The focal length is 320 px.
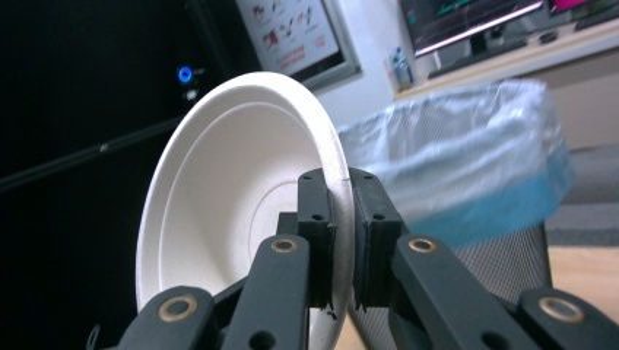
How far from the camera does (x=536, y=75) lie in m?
1.199

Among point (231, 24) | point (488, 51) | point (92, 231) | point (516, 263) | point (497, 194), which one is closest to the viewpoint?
point (497, 194)

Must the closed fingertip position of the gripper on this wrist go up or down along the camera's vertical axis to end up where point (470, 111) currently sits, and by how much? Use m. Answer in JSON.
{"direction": "up", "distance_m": 0.072}

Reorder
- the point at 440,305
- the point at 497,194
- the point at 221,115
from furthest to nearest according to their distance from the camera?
the point at 221,115
the point at 497,194
the point at 440,305

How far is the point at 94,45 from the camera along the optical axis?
1354mm

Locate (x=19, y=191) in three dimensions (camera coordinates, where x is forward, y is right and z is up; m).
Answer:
(1.135, -1.041, -0.062)

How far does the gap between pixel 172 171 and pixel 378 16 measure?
5.359 ft

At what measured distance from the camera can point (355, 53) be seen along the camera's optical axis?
158.1 cm

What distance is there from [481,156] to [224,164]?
0.158 metres

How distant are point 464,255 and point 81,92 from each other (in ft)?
5.103

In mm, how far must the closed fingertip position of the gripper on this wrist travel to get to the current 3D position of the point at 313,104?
36

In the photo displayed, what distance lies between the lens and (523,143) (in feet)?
0.584

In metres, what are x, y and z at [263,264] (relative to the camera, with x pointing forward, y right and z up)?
(0.063, -0.009, -0.018)

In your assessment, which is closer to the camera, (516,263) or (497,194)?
(497,194)

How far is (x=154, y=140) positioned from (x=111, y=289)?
0.671 meters

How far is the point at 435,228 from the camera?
0.583 ft

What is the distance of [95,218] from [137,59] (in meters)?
0.746

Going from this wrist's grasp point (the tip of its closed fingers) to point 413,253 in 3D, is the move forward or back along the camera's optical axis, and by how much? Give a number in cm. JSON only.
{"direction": "back", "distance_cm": 4.6}

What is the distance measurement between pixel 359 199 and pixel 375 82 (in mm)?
1607

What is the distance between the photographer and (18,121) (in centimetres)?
115.4

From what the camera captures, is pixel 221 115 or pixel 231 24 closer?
pixel 221 115

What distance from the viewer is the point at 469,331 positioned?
0.047m

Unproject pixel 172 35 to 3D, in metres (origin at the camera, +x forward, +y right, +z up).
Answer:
(1.605, -0.690, 0.708)

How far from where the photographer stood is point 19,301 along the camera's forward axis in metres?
1.108

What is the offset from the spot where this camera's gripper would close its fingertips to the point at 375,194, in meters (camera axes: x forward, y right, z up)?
(-0.023, 0.010, 0.001)

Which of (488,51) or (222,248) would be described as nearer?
(222,248)

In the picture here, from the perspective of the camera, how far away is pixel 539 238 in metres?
0.248
